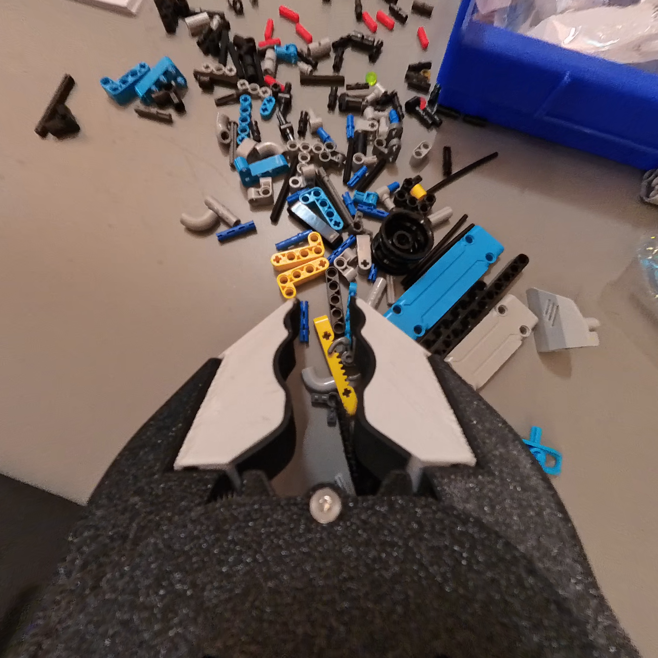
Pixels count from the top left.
Query: Find which of the dark grey beam near 335,301 and the point at 239,426 lies farther from the camera.
A: the dark grey beam near 335,301 B: the point at 239,426
Result: A
Query: Find which of the point at 614,379 and the point at 181,426 lies farther from the camera.
A: the point at 614,379 B: the point at 181,426
Result: A
Query: Find which of the point at 188,143 and the point at 82,364 lies farther from the camera.
A: the point at 188,143 B: the point at 82,364
Result: A
Query: Find which of the point at 137,139 and the point at 633,81 lies farther from the camera.
A: the point at 137,139 B: the point at 633,81
Result: A
Query: Depth estimate for the long blue panel near 445,281, please.
A: 66.2 cm B: 16.0 cm C: 32.6 cm D: 7.9 cm
Result: B
